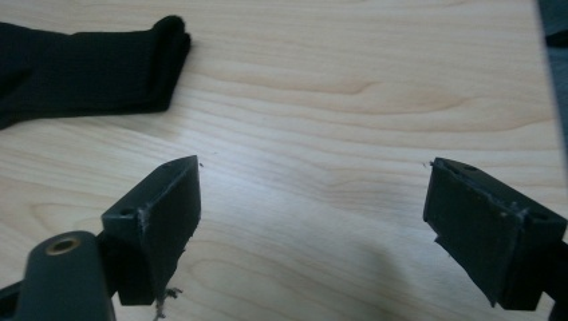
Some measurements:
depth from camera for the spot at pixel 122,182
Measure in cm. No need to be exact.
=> 15
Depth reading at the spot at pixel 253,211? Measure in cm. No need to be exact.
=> 14
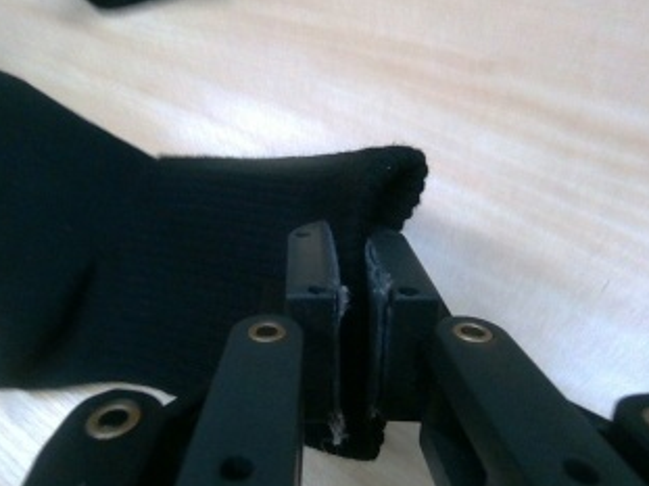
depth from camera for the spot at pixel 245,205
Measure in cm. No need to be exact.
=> 13
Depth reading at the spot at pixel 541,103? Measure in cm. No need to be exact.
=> 18
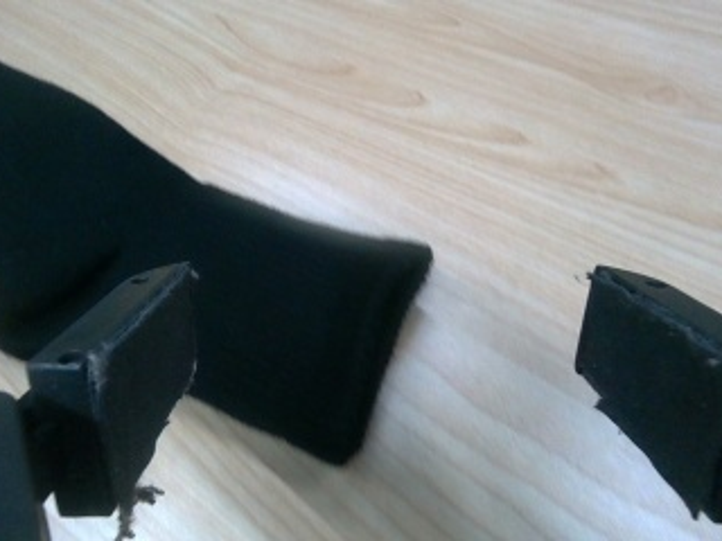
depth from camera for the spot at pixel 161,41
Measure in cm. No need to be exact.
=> 27
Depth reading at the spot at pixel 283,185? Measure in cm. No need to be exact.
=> 20
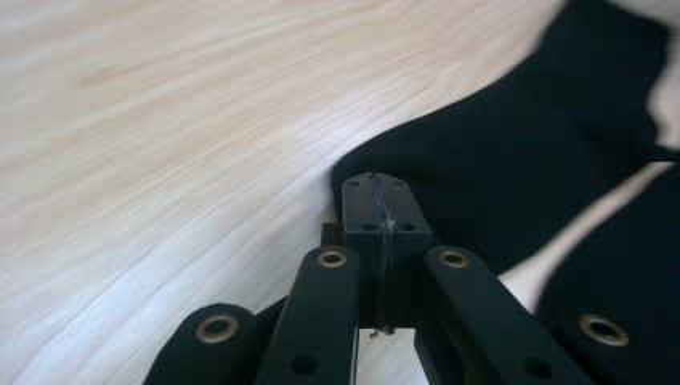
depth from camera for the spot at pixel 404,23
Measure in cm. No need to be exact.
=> 21
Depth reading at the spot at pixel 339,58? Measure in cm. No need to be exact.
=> 19
